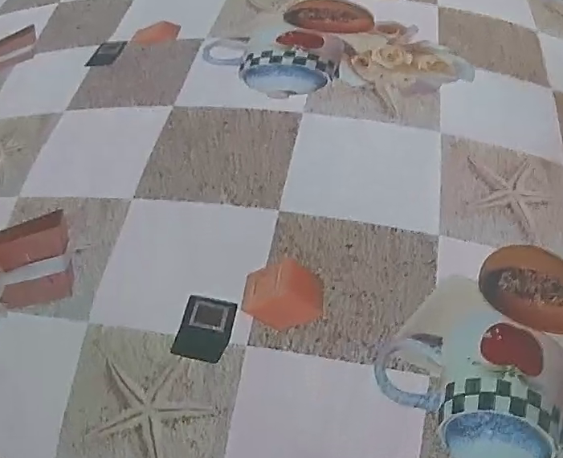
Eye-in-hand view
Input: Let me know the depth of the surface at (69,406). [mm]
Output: 166
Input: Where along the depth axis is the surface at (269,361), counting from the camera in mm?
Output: 170
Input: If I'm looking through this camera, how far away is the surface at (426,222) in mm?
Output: 200
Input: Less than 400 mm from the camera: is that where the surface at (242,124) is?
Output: yes
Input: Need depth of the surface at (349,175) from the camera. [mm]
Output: 215
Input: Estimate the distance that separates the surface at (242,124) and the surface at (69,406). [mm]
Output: 149
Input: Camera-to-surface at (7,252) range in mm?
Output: 208
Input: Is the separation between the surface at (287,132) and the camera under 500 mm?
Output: yes
